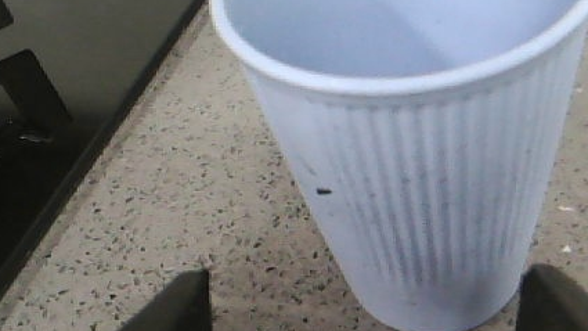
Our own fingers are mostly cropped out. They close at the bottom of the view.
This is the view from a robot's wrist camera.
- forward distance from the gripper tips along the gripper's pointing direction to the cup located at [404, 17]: 92 mm
